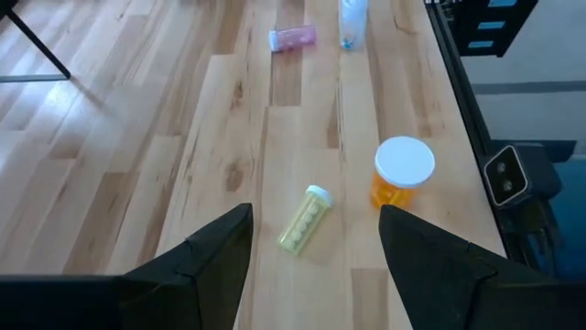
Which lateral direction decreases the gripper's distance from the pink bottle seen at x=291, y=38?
left

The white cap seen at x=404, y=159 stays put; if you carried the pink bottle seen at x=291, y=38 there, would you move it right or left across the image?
right

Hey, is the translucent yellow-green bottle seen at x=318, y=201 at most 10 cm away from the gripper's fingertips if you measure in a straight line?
no

